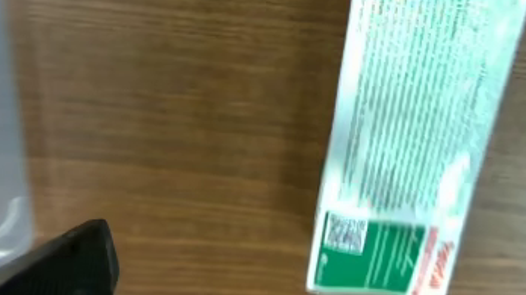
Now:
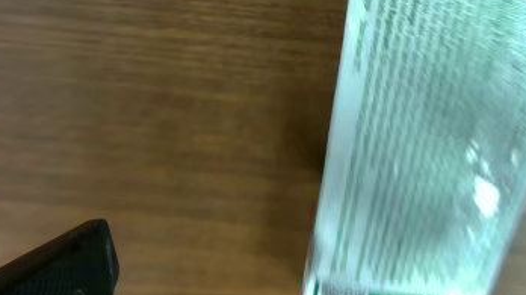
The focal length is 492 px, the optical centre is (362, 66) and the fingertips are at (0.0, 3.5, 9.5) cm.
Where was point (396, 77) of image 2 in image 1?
[388, 36]
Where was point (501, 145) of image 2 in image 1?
[467, 93]
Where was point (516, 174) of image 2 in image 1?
[480, 118]
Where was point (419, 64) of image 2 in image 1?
[404, 26]
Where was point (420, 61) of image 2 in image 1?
[405, 24]
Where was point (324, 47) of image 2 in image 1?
[334, 28]
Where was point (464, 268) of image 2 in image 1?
[443, 198]
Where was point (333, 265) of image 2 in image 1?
[339, 197]
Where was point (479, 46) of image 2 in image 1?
[447, 13]
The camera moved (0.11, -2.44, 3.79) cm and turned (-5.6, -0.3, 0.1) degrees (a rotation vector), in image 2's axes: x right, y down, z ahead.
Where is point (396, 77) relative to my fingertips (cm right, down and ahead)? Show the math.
Match in image 1: (388, 36)
Lens distortion: small
Without the rotation = (388, 36) rotated by (5.6, 0.3, -0.1) degrees = (391, -13)
Parallax in y = -13 - 77 = -90 px
Pixels from centre = -13 - 66 = -79 px
Depth = (focal length * move down - pixels from centre * move ahead) / parallax = (492 * (-2.44) - (-79) * 3.79) / (-90) = (-1200.48 - (-299.41)) / (-90) = -901.07 / (-90) = 10.0 cm
Right of the camera = (x - centre x) * depth / focal length = (396 - 362) * 10.0 / 492 = 0.7 cm
Down from the camera = (y - centre y) * depth / focal length = (77 - 66) * 10.0 / 492 = 0.2 cm
From the fingertips = (right, down, depth) - fingertips = (0.7, 0.2, 10.0) - (0.0, 3.5, 9.5) = (0.7, -3.3, 0.5) cm
Between the fingers? no
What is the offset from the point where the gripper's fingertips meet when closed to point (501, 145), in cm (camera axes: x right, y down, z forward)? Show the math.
Match in image 1: (467, 93)
Lens distortion: small
Without the rotation = (467, 93) rotated by (5.6, 0.3, -0.1) degrees = (470, 45)
Parallax in y = 45 - 145 = -100 px
Pixels from centre = 45 - 66 = -21 px
Depth = (focal length * move down - pixels from centre * move ahead) / parallax = (492 * (-2.44) - (-21) * 3.79) / (-100) = (-1200.48 - (-79.59)) / (-100) = -1120.89 / (-100) = 11.2 cm
Right of the camera = (x - centre x) * depth / focal length = (501 - 362) * 11.2 / 492 = 3.2 cm
Down from the camera = (y - centre y) * depth / focal length = (145 - 66) * 11.2 / 492 = 1.8 cm
From the fingertips = (right, down, depth) - fingertips = (3.2, 1.8, 11.2) - (0.0, 3.5, 9.5) = (3.2, -1.7, 1.7) cm
Between the fingers? no
